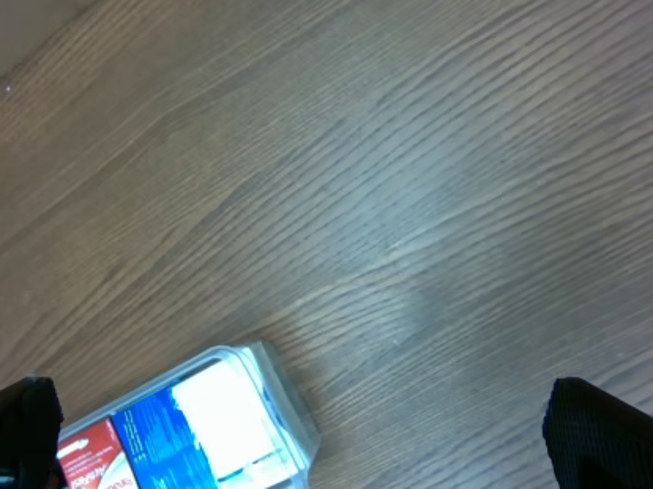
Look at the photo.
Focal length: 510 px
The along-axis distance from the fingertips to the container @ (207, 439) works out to 24.3 cm.
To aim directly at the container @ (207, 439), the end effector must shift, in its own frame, down.
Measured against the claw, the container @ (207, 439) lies left.
